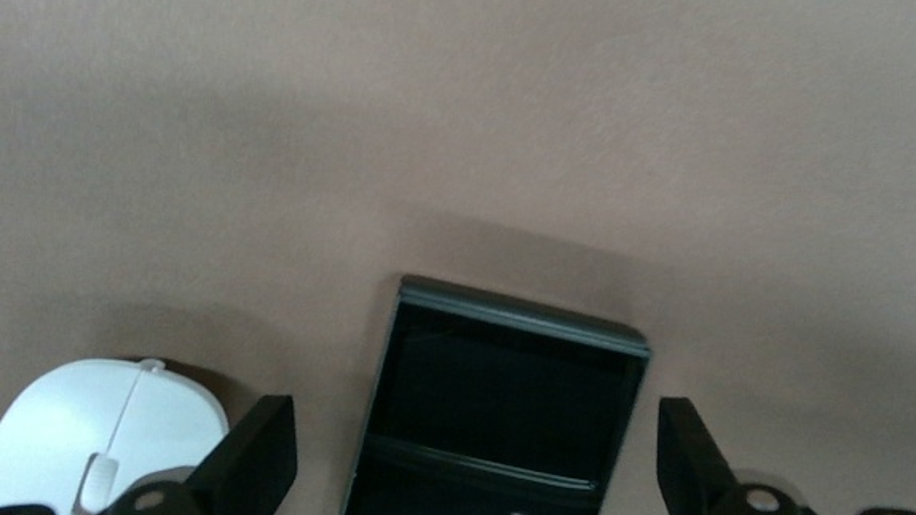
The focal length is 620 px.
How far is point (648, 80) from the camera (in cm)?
17.2
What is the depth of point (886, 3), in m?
0.178
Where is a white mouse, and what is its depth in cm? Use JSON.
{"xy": [99, 440], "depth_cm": 14.9}
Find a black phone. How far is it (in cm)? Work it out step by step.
Location: (495, 444)
Opposite edges: (367, 417), (608, 479)
Size in the image = √((608 - 367)² + (479 - 417)²) = 249 px
Real size ≈ 6.8 cm
Distance = focal length × real size / size in the image = 620 × 6.8 / 249 = 16.9 cm
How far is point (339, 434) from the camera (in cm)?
17.4
